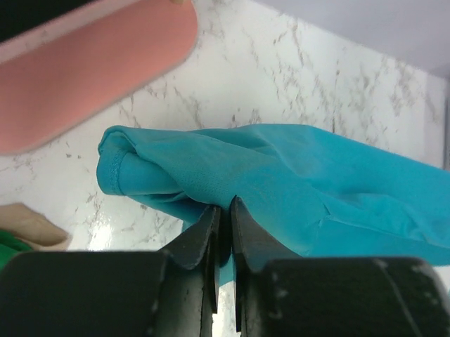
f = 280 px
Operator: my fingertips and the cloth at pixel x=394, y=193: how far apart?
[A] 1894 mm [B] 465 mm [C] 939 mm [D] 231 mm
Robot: D
